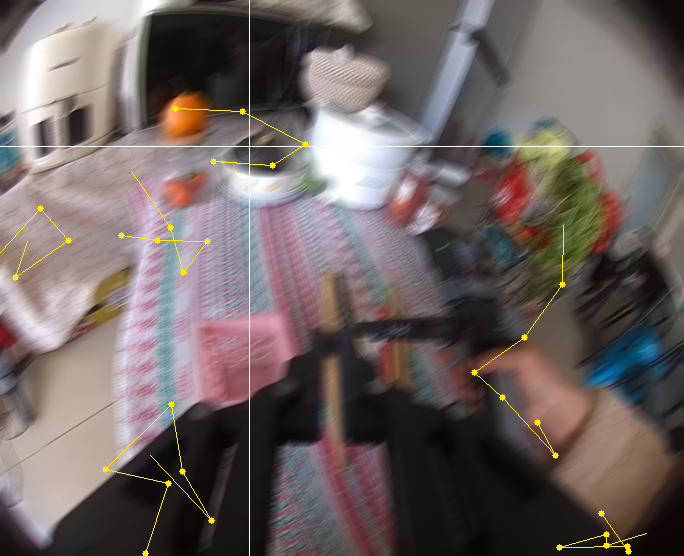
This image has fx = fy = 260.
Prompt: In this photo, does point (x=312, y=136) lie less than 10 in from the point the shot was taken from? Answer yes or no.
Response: no

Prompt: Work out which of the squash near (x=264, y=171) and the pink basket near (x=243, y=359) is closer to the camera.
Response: the pink basket

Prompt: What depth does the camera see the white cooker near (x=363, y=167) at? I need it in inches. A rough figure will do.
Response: 18 in

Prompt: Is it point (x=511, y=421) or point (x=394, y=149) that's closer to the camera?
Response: point (x=511, y=421)

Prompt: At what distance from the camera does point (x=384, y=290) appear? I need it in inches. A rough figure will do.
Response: 16 in

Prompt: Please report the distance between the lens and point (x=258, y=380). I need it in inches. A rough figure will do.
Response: 10 in

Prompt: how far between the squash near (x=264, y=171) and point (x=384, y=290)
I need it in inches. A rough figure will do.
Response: 11 in

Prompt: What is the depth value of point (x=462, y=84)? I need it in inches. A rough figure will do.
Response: 20 in

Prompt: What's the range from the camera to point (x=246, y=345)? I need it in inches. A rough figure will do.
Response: 9 in

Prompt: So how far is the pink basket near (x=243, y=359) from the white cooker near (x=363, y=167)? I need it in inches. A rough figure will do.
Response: 15 in

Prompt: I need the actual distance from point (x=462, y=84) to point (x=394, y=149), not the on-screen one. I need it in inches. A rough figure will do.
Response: 14 in

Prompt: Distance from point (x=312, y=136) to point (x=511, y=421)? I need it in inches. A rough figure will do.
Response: 21 in

